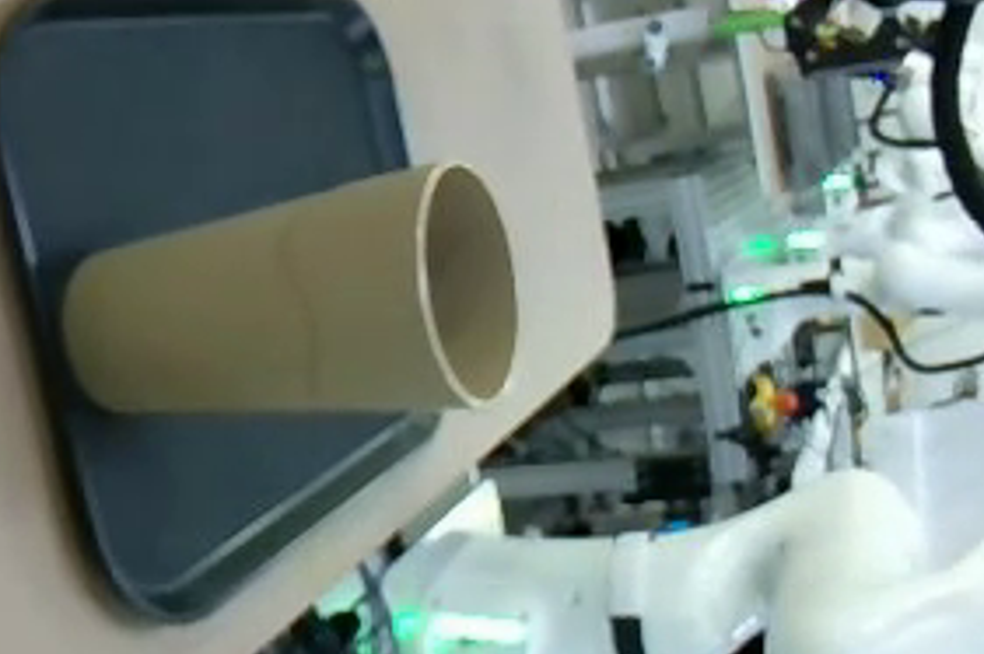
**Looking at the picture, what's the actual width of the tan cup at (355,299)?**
7.1 centimetres

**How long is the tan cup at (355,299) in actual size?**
17.0 centimetres

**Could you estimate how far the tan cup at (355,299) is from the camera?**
40.6 centimetres

